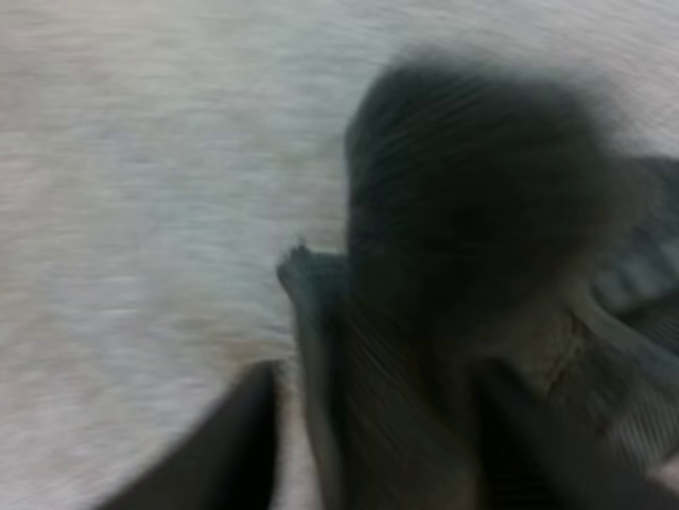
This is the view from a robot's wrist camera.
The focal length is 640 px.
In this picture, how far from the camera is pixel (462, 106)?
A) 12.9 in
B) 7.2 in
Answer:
B
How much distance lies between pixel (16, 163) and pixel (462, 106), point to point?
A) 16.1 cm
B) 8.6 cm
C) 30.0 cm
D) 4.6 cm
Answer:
A
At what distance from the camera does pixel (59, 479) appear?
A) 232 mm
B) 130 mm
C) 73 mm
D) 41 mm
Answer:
A
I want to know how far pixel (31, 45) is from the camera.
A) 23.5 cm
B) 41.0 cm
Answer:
A
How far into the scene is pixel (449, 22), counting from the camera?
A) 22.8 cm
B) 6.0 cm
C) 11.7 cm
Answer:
A
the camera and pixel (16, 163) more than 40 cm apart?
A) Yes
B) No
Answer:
B
